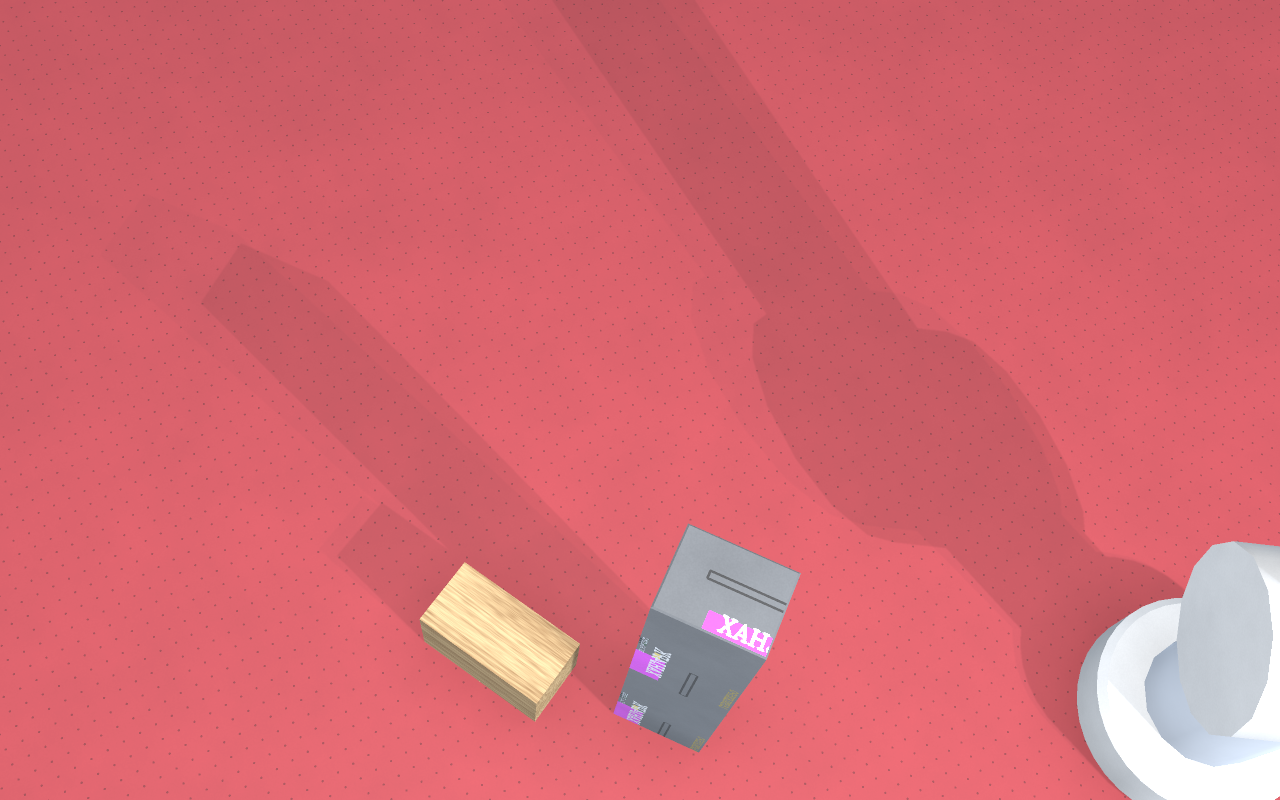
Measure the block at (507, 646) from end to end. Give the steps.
True size ≈ 7.6 cm
Edge pixels: (437, 596), (560, 685)
Apparent size = √((560 - 437)² + (685 - 596)²) = 152 px
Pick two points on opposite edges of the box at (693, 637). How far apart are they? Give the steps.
True size ≈ 4.8 cm
Edge pixels: (647, 617), (760, 667)
Apparent size = √((760 - 647)² + (667 - 617)²) = 124 px
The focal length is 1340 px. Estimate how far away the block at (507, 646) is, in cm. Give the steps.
Depth = focal length × true size / apparent size = 1340 × 7.6 / 152 = 67.0 cm
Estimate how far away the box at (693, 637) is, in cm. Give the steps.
Depth = focal length × true size / apparent size = 1340 × 4.8 / 124 = 51.9 cm
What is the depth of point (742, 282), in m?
0.812
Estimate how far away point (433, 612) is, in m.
0.666
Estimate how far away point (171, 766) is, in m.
0.667
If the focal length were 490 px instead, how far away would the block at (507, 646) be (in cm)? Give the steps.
Depth = focal length × true size / apparent size = 490 × 7.6 / 152 = 24.5 cm
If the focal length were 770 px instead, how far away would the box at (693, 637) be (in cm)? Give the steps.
Depth = focal length × true size / apparent size = 770 × 4.8 / 124 = 29.8 cm
